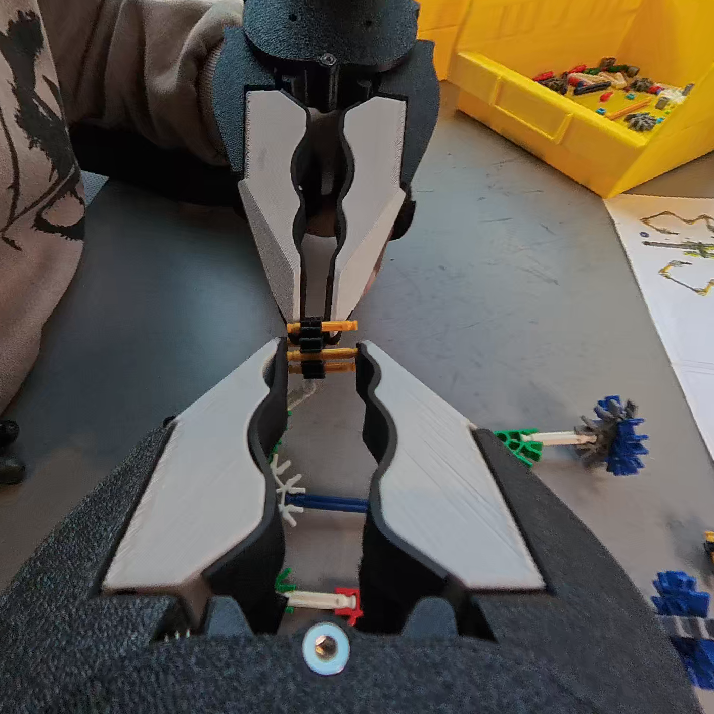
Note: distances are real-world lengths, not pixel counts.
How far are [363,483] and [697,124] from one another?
0.384m

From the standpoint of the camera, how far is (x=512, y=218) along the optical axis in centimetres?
34.3

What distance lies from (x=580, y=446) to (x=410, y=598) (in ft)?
0.546

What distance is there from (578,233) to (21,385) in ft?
1.277

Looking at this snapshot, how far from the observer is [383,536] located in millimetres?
69

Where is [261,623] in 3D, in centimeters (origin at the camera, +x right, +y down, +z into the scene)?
(-3.8, 10.6, 14.9)

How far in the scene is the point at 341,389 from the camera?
0.224 m

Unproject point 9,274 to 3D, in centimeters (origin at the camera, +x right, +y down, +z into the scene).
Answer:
(-18.6, -4.2, 20.6)

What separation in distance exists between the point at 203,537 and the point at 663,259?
1.234ft

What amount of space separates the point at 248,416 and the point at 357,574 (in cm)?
10.9

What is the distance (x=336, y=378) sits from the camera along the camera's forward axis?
228 millimetres

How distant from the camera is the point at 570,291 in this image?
0.296 meters

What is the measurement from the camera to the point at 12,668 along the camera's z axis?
46 mm

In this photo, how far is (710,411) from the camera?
245mm

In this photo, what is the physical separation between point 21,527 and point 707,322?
405mm

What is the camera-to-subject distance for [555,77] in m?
0.508

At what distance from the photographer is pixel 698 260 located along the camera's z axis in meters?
0.331

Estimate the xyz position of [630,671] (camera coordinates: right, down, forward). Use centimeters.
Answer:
(3.6, 4.2, 5.3)
